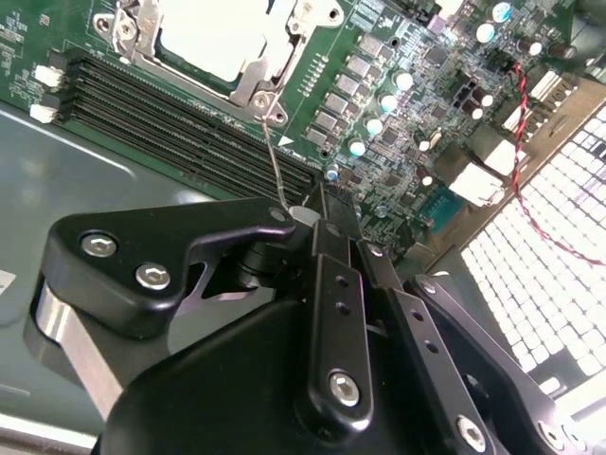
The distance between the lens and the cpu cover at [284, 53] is 18cm.
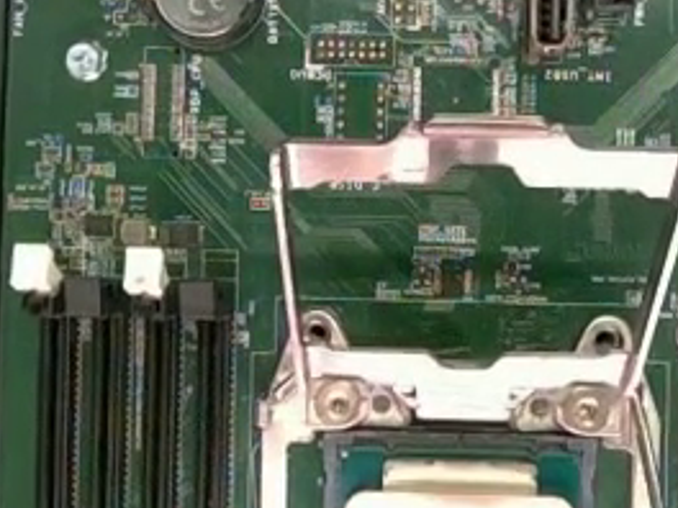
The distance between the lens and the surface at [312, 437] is 20cm.
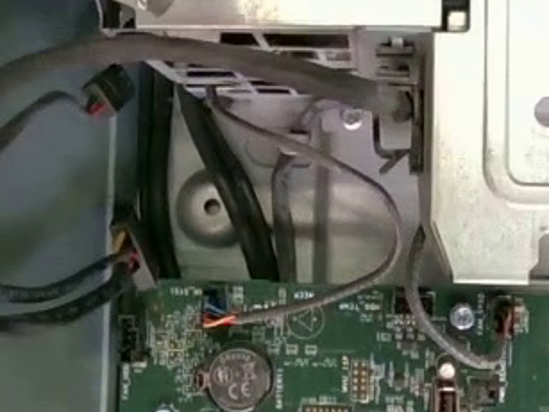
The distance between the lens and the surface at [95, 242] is 22cm.
